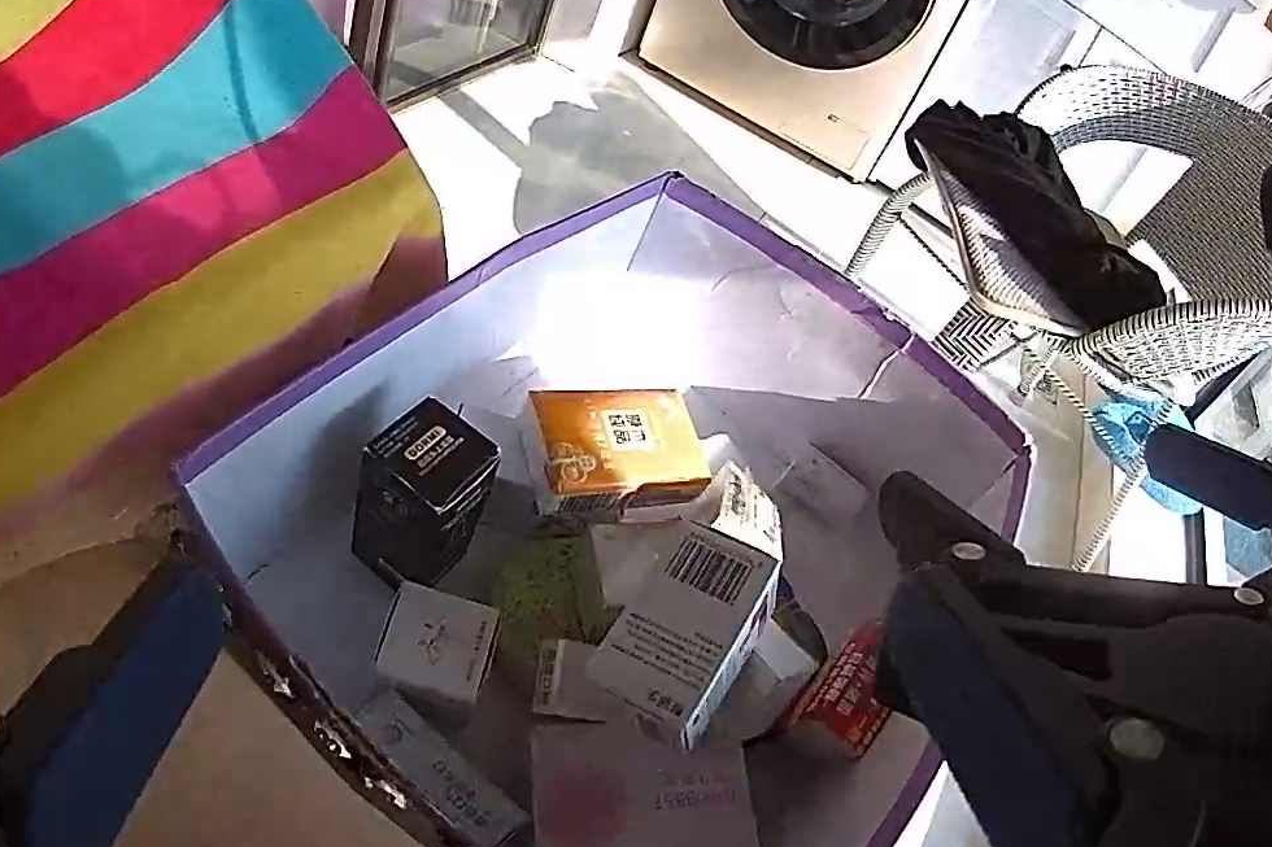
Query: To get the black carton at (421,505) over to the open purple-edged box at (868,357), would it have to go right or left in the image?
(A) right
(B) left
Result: A
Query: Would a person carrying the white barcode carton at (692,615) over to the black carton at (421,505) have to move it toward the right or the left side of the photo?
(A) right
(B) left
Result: B
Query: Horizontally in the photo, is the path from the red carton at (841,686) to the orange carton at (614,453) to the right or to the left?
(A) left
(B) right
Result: A
